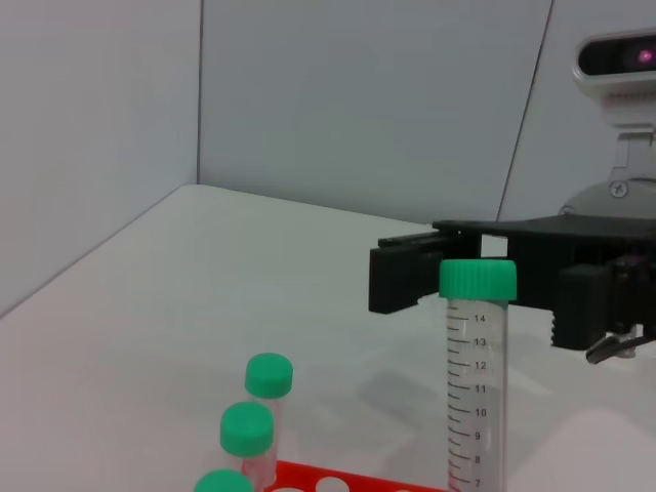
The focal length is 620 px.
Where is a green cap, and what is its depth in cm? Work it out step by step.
Location: (270, 371)
Opposite edges: (246, 373), (291, 378)
Apparent span = sqrt((291 - 246)**2 + (378 - 373)**2) = 45 px
Physical span ~ 2.0 cm
Distance from the camera = focal length * physical span / apparent span = 620 * 2.0 / 45 = 27.6 cm
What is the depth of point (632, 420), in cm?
46.9
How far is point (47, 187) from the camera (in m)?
0.488
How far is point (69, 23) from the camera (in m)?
0.463
